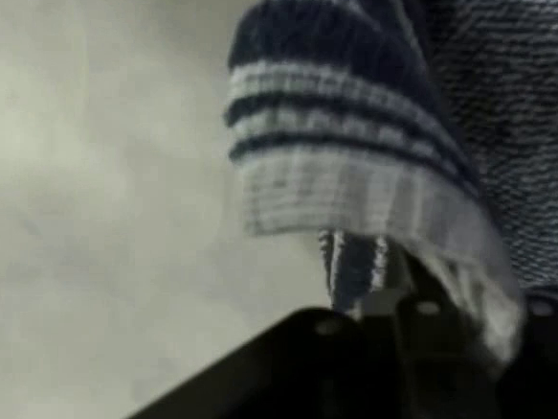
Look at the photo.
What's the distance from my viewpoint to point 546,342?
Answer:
11.3 centimeters.
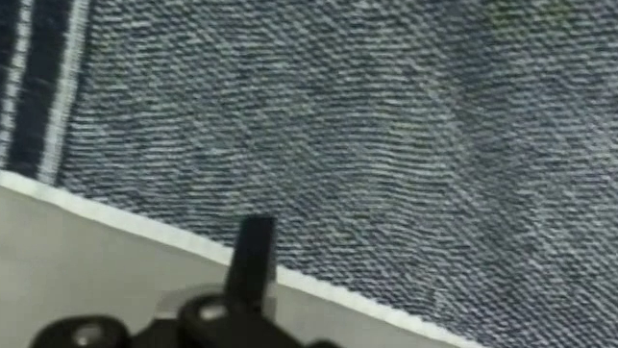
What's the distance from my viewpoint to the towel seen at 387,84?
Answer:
26.8 centimeters.
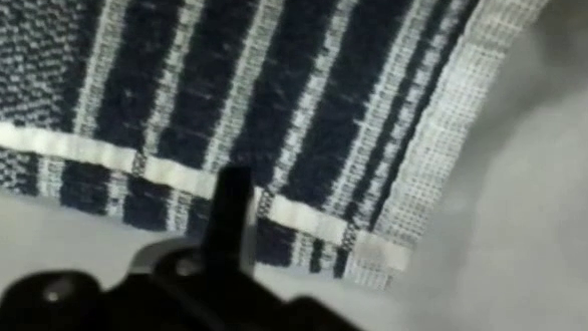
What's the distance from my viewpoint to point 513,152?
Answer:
23.2 centimeters.
